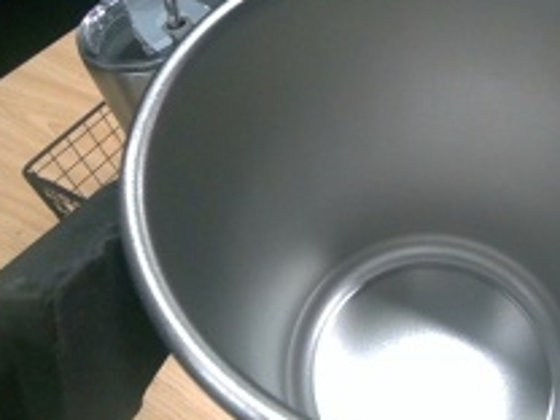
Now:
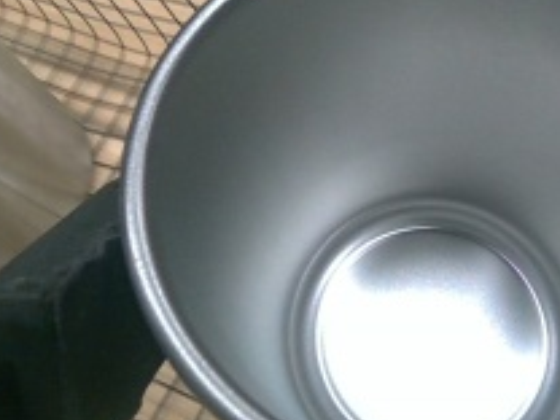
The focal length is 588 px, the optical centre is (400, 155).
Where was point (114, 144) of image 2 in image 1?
hidden
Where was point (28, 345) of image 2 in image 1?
on the gripper
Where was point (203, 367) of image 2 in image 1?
on the gripper
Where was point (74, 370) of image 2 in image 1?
on the gripper
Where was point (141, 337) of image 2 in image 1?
on the gripper
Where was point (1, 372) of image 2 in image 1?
on the gripper
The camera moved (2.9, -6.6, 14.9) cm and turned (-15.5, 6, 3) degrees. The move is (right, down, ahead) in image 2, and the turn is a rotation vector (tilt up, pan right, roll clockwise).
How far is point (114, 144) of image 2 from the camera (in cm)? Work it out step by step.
In image 1: hidden, so can't triangulate
Depth by eye ≈ 23.1 cm
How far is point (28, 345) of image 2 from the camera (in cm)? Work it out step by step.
In image 1: it moves with the camera, so can't triangulate
Depth by eye ≈ 5.8 cm
